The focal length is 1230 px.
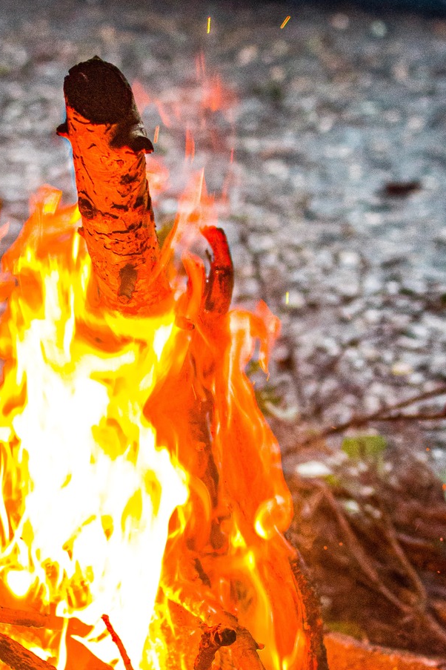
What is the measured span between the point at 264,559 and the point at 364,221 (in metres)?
3.76

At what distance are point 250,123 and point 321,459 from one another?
347 centimetres

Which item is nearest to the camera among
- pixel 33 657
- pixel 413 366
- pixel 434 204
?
pixel 33 657

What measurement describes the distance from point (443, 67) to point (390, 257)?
2249 mm

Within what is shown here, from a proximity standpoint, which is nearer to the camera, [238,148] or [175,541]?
[175,541]

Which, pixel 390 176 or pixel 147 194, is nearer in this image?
pixel 147 194

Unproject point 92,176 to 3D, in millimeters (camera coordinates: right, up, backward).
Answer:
(-197, 237, -1860)

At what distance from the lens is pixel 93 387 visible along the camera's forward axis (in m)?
2.23

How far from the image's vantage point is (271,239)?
219 inches

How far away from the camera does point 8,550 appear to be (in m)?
2.19

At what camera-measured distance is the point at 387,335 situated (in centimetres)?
478

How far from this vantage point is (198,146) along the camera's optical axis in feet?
21.5

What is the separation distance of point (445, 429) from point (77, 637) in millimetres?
2297

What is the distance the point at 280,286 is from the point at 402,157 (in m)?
1.56

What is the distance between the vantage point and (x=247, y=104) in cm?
695

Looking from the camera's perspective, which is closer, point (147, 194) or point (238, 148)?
point (147, 194)

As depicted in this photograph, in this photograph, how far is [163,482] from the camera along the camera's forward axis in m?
2.17

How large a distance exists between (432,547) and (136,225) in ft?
5.13

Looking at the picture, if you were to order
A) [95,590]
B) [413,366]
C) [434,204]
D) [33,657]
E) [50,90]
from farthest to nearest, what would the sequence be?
1. [50,90]
2. [434,204]
3. [413,366]
4. [95,590]
5. [33,657]

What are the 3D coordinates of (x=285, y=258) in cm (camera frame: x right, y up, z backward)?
(27, 33, -538)

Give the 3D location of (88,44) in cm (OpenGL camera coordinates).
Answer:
(-82, 176, -754)

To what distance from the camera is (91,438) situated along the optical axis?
2226 millimetres

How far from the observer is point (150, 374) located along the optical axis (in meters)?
2.19
